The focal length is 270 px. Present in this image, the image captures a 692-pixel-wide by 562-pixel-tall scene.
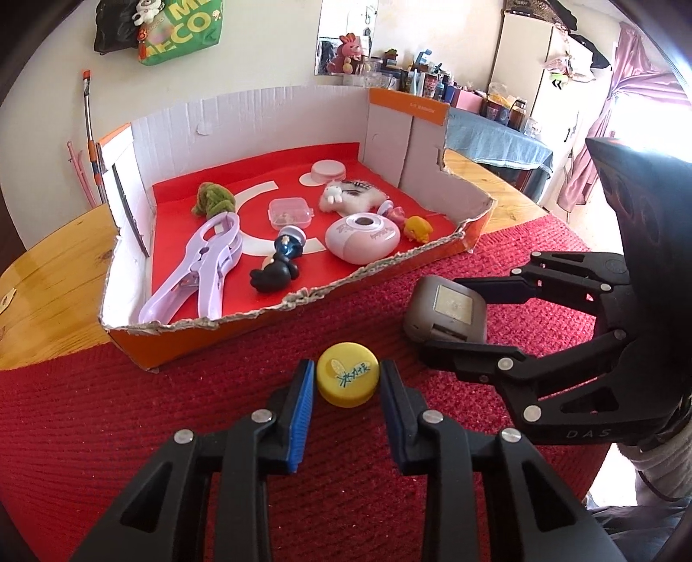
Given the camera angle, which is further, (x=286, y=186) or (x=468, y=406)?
(x=286, y=186)

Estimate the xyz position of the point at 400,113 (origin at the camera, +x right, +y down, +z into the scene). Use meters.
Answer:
(0.057, -0.201, 0.228)

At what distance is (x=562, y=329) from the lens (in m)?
0.171

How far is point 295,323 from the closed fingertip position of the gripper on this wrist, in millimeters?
43

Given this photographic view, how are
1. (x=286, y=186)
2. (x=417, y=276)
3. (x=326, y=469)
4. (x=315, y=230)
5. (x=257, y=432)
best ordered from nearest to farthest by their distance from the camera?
1. (x=257, y=432)
2. (x=326, y=469)
3. (x=417, y=276)
4. (x=315, y=230)
5. (x=286, y=186)

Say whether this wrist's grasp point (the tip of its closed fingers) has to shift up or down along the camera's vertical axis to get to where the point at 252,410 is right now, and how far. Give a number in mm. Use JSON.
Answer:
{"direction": "down", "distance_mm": 19}

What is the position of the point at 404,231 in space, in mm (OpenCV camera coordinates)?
(46, -55, 202)

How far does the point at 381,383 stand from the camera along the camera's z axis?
10.6cm

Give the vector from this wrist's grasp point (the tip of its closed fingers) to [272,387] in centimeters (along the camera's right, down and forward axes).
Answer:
(-3.7, 0.9, -0.4)

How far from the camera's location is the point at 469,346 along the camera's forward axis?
4.51 inches

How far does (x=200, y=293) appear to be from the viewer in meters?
0.127

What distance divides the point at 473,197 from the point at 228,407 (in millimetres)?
238

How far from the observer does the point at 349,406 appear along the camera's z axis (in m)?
0.111

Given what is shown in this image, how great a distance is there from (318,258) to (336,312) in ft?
0.152

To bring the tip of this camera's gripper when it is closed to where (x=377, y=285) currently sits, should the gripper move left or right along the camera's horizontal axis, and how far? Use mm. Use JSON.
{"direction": "right", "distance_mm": 21}

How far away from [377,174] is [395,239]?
0.159 meters

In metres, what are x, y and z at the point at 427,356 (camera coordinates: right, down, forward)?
(0.041, 0.029, 0.130)

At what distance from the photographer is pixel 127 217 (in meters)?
0.146

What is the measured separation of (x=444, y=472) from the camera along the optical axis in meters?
0.054

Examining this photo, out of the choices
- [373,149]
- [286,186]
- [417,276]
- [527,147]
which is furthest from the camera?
[527,147]

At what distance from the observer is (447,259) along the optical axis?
0.207 metres

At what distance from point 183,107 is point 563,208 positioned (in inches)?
113.19

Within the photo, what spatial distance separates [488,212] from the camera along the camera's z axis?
0.172 m

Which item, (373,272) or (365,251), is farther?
(365,251)

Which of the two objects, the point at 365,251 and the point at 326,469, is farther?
the point at 365,251

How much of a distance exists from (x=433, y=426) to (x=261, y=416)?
5.4 centimetres
